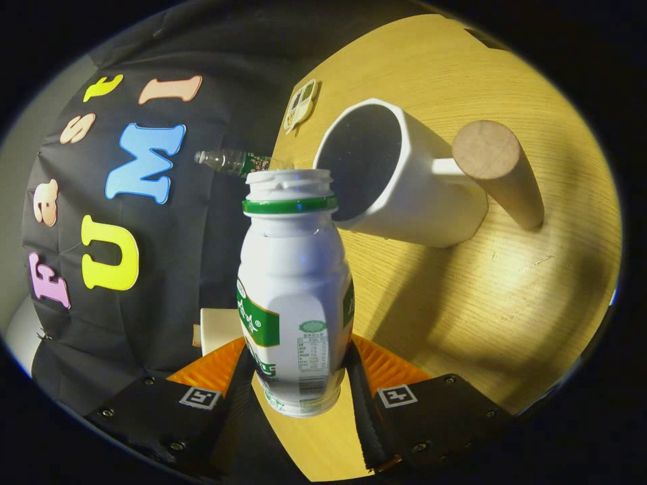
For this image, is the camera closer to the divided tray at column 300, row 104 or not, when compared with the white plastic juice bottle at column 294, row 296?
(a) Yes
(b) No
(b)
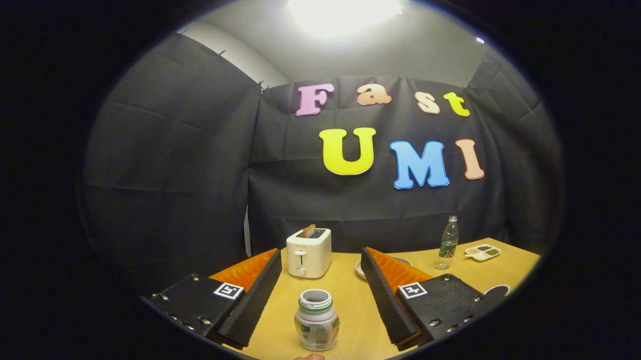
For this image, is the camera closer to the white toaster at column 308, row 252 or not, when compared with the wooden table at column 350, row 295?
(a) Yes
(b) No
(b)
